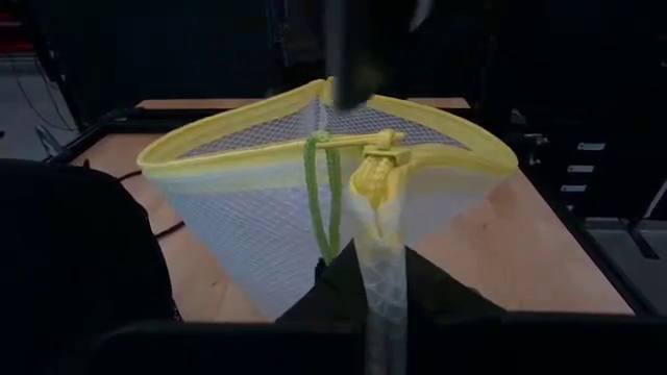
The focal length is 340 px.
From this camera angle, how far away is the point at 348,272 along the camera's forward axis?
0.07 meters

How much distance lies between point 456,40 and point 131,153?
2.470ft

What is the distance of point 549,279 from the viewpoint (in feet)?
1.10

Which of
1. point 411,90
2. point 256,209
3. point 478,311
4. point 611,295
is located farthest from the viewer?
point 411,90

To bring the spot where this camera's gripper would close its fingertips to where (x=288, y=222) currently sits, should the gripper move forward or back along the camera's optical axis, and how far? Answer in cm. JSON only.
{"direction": "forward", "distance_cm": 3.9}

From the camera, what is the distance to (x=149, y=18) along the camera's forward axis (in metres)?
1.14

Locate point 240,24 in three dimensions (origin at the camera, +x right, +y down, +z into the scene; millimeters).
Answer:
(-322, -558, 1126)

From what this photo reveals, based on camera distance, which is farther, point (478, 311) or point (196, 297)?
point (196, 297)

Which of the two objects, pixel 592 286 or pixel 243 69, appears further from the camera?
pixel 243 69

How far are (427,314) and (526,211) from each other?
0.43 meters

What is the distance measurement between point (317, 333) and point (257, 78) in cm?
128.8

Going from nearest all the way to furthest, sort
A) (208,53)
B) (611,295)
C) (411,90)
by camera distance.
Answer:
(611,295), (411,90), (208,53)

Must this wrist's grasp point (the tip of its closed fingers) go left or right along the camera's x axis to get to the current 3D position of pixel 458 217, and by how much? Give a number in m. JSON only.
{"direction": "right", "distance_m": 0.142}

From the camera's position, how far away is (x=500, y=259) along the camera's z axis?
36.1 centimetres

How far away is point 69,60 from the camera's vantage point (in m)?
1.26

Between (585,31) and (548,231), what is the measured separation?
14.12 inches

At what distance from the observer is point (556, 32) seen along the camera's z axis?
1.760 feet

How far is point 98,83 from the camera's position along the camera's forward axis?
1302 mm

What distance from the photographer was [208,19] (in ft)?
3.68

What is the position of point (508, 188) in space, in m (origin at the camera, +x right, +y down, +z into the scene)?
(0.243, -0.004, 0.475)

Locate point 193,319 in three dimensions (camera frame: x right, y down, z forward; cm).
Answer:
(-13.2, 11.9, 30.9)

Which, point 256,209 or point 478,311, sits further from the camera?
point 256,209

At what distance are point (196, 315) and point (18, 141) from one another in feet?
9.59

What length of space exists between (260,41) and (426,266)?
4.048 feet

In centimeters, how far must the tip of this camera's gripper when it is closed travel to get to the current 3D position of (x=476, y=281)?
27.3

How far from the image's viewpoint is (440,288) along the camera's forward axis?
67 mm

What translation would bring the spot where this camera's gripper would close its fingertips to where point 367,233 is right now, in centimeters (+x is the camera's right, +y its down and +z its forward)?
(-0.2, -0.8, -2.5)
